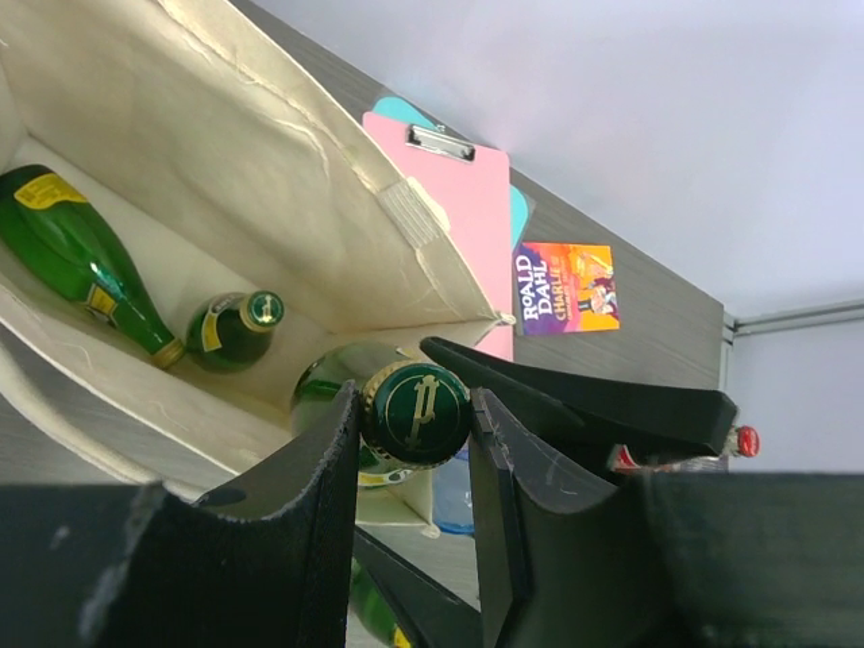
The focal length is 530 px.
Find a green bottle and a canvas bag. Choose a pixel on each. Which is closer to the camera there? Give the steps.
Green bottle: at (415, 428), depth ~ 12.6 cm
Canvas bag: at (235, 181), depth ~ 38.2 cm
Comparison: 12.6 < 38.2
Closer to the camera: green bottle
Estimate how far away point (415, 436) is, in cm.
12.6
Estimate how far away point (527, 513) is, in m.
0.07
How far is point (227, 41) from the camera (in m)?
0.26
